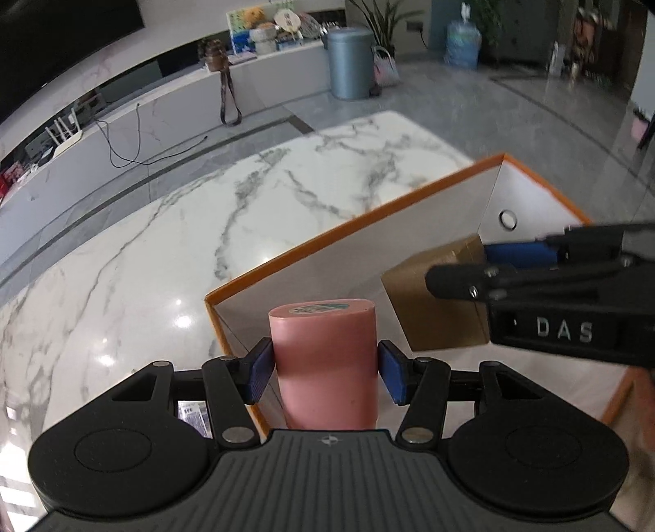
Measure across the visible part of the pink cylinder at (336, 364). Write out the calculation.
Physical size ≈ 4.6 cm
Edge pixels: (276, 367), (377, 363)
Size in the image = √((377 - 276)² + (367 - 363)²) = 101 px
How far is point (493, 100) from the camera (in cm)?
149.0
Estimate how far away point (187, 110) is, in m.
1.293
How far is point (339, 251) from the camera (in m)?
0.221
